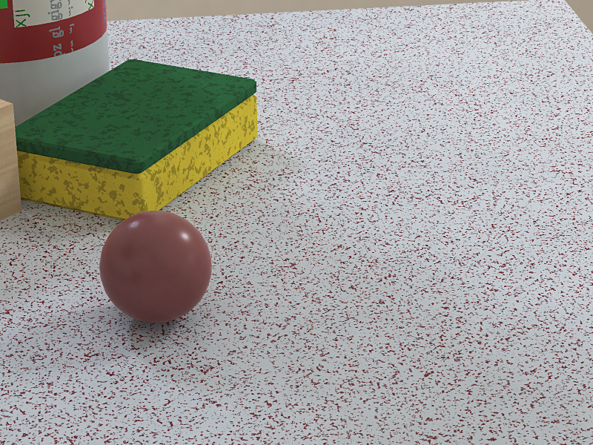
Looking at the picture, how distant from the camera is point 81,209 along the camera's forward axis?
2.433ft

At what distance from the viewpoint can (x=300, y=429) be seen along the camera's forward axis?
59.1cm

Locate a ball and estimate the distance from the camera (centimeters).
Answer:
(155,266), 63.4 centimeters

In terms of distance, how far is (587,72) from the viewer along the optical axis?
0.885 meters

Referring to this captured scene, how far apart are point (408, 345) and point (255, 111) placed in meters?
0.196

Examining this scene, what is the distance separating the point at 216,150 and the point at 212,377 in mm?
176

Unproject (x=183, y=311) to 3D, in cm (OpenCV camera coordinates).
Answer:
(-4.0, 3.1, 64.6)

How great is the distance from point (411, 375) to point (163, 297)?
0.090 m

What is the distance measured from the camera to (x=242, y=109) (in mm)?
792

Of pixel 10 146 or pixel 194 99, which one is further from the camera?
pixel 194 99

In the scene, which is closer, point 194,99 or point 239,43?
point 194,99

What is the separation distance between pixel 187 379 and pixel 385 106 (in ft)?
0.860

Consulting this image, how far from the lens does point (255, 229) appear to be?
0.728m

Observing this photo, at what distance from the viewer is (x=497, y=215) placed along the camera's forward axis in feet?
2.419

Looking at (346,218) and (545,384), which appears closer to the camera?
(545,384)

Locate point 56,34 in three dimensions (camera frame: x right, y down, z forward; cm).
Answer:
(-10.3, -8.1, 79.2)

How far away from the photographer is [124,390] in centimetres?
61.4

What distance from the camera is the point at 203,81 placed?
80.0 cm
